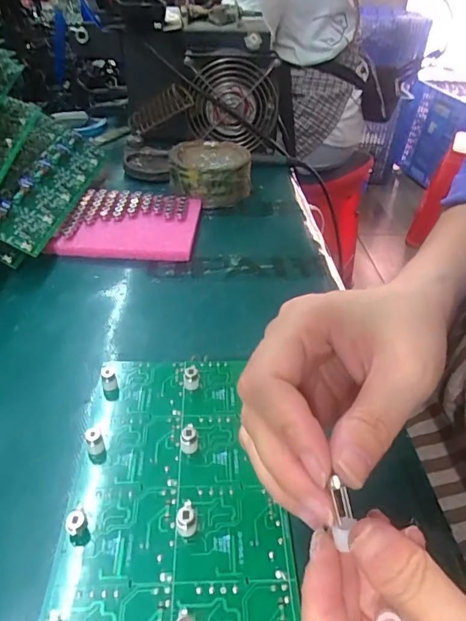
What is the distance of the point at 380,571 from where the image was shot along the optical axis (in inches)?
6.00

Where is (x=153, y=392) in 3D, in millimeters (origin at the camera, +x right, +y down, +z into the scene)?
(-50, 51, 291)

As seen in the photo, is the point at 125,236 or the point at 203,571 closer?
the point at 203,571

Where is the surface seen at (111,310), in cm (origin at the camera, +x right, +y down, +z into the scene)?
(-9.5, 0.0, 36.1)

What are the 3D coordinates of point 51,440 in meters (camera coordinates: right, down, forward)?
(-0.106, 0.076, 0.270)

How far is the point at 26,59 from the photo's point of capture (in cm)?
69.0

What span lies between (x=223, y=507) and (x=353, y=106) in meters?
1.073

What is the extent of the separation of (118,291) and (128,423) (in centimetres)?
14.1

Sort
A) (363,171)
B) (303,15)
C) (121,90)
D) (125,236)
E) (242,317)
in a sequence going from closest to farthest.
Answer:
(242,317) → (125,236) → (121,90) → (303,15) → (363,171)

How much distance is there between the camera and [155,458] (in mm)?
255

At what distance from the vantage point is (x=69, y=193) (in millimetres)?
457

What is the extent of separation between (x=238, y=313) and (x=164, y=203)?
0.171 m

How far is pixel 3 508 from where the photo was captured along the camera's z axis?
0.235 m

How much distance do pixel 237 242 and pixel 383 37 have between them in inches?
97.57

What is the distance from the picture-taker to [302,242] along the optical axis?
453 mm

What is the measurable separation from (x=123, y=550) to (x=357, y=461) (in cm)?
12.3

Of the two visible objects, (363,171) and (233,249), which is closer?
(233,249)

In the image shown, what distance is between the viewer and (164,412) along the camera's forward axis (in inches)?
10.99

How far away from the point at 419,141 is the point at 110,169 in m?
1.878

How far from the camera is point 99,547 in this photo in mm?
215

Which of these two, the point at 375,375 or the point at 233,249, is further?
the point at 233,249

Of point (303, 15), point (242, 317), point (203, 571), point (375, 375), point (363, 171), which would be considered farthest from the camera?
point (363, 171)

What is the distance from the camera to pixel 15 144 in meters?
0.423
